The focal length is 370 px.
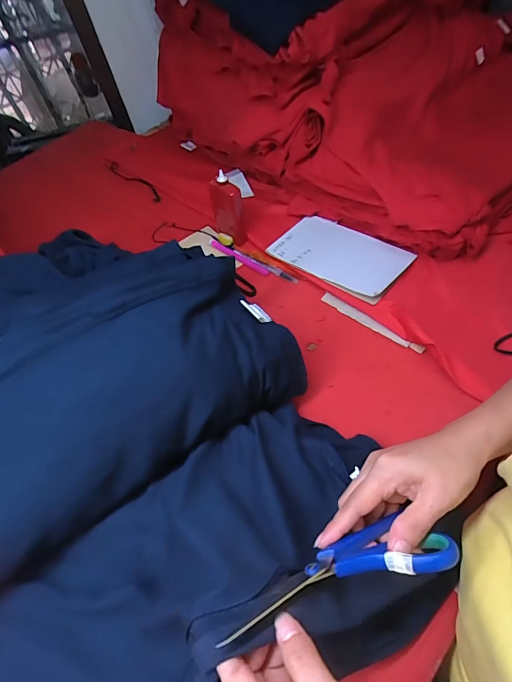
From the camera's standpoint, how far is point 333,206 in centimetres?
64.6

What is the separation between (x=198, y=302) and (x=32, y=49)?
46.45 inches

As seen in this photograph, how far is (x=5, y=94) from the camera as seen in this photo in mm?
1156

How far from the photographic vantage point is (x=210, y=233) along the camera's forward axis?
680 millimetres

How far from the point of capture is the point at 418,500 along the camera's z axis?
10.46 inches

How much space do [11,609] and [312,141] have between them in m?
0.746

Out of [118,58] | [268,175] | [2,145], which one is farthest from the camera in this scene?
[2,145]

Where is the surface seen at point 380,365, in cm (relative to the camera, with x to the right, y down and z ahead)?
(16.1, 3.3, 47.9)

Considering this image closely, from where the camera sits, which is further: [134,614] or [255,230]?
[255,230]

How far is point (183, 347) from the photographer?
35.3cm

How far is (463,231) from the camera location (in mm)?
524

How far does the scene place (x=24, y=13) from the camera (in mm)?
1011

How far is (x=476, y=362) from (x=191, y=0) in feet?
2.359

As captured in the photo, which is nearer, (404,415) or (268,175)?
(404,415)

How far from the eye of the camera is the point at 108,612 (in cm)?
33.3

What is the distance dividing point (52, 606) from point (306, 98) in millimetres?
752

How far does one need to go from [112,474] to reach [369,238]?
515mm

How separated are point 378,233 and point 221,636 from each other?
0.569m

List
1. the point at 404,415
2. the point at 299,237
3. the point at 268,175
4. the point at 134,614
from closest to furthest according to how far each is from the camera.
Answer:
the point at 134,614
the point at 404,415
the point at 299,237
the point at 268,175

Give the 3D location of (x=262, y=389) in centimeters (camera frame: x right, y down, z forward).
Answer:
(0.8, 5.3, 39.9)

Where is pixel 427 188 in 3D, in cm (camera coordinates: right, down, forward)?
(25.0, -22.1, 55.3)

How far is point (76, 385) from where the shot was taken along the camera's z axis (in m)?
0.332

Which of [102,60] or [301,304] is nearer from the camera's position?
[301,304]
